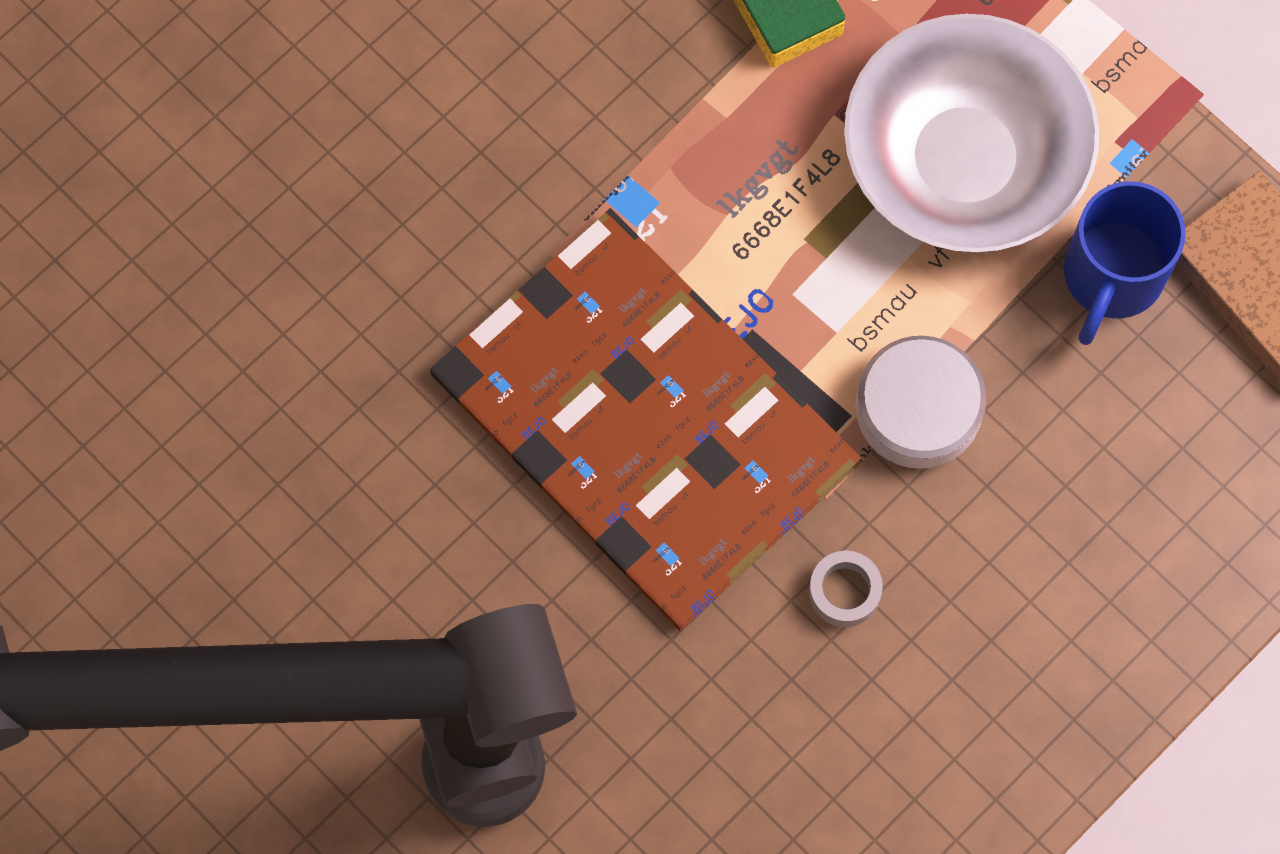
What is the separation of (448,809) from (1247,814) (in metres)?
1.10

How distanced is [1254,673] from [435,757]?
3.898 ft

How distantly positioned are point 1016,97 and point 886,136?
0.312 ft

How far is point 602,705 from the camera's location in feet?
6.60

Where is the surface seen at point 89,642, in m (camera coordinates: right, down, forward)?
(-0.364, 0.142, 2.025)

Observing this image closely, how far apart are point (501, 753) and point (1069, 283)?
533 millimetres

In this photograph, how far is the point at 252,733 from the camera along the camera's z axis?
2008 millimetres

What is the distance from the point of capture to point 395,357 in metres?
2.08

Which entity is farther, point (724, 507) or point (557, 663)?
point (724, 507)

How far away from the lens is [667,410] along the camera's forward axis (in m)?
2.05

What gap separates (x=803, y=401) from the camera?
6.727 ft

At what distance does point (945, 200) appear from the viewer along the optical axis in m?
2.10

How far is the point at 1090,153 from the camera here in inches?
81.40

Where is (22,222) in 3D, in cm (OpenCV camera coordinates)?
(-42.4, -14.1, 210.5)

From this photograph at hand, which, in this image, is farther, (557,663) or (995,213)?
(995,213)

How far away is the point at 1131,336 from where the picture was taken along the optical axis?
2.08m
